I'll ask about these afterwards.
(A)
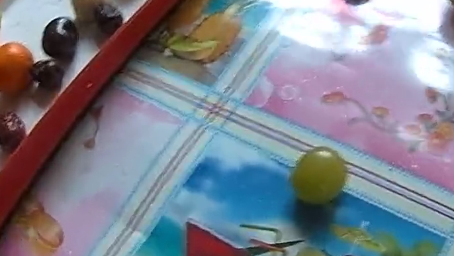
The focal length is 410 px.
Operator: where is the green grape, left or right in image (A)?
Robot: Right
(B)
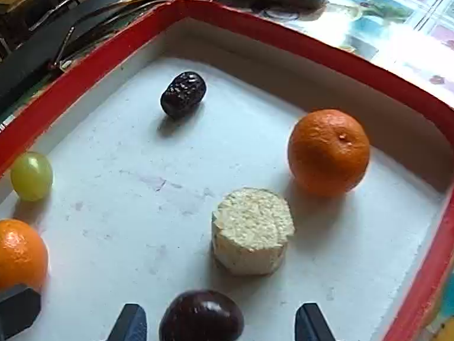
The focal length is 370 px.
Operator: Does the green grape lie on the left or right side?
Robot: Left
